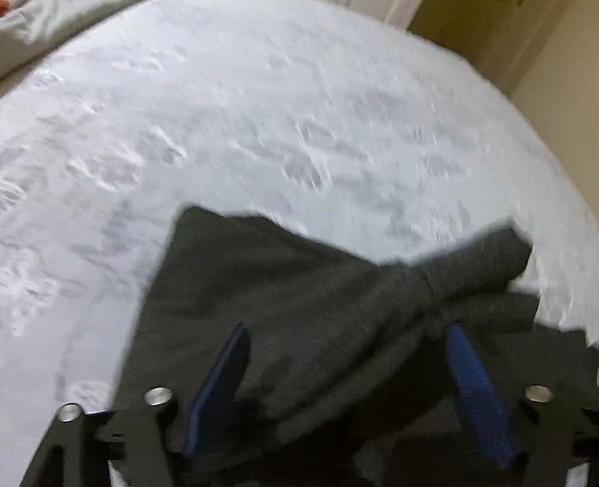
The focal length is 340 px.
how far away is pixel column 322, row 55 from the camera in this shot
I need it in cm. Looks like 62.6 cm.
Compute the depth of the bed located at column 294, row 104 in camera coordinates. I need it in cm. Approximately 44.9 cm.
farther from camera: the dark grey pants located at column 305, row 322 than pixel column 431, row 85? No
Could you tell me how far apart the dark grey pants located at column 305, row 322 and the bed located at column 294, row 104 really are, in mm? Just about 341 mm.
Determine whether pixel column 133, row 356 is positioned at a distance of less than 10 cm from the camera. No
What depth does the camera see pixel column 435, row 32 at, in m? That's 3.257 m.
